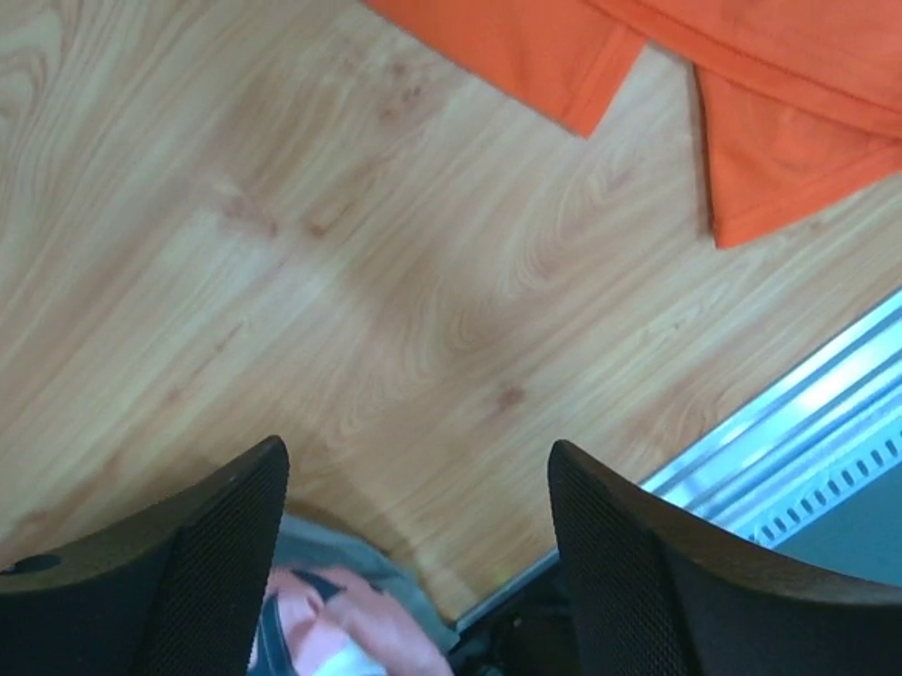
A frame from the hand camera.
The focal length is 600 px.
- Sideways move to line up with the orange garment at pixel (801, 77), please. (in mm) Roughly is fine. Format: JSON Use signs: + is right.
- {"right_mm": 171}
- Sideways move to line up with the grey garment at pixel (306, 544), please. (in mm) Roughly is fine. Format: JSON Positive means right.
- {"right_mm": -59}
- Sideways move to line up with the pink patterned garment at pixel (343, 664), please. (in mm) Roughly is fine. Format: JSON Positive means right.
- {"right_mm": -31}
